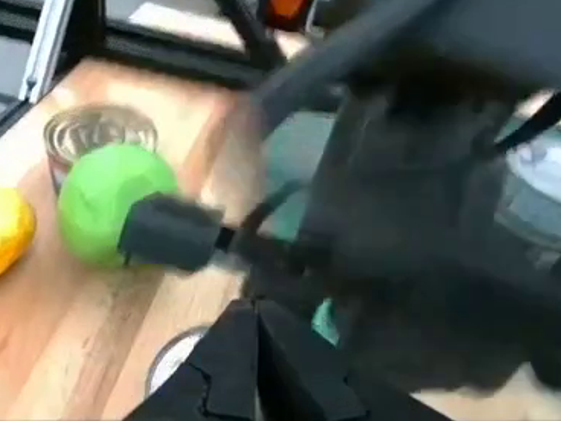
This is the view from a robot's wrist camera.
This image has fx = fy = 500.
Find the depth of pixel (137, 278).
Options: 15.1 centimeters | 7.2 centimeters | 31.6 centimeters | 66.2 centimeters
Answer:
31.6 centimeters
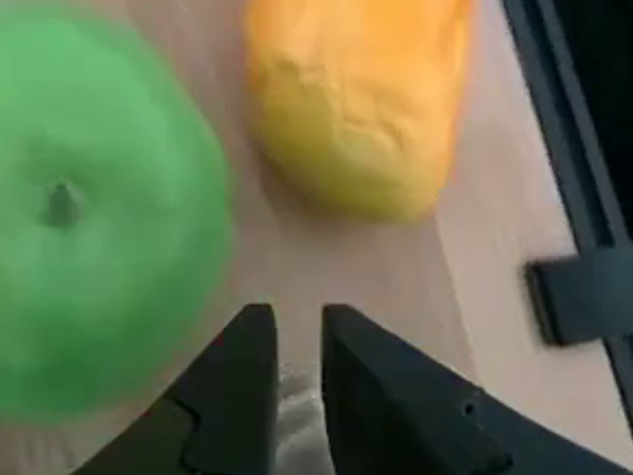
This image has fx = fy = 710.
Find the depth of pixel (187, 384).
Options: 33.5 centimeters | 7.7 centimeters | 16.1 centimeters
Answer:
7.7 centimeters
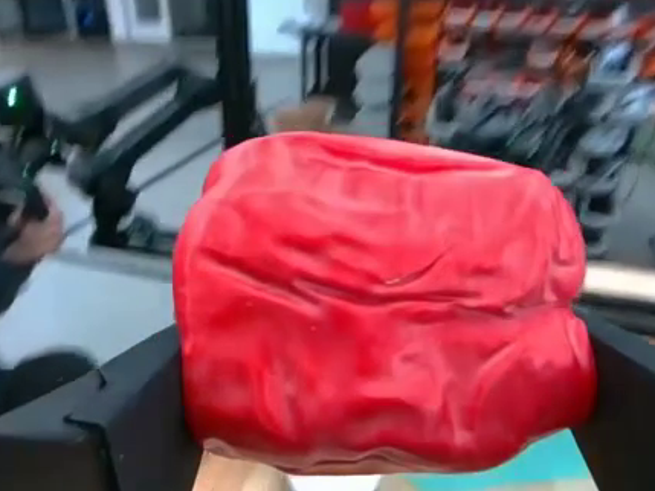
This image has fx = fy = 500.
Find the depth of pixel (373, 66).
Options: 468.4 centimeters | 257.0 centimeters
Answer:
257.0 centimeters
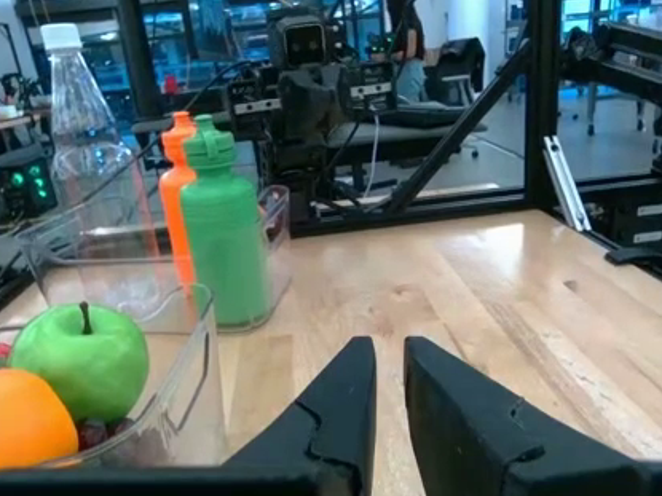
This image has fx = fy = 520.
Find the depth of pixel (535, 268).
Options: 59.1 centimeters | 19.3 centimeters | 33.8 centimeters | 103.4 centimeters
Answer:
59.1 centimeters
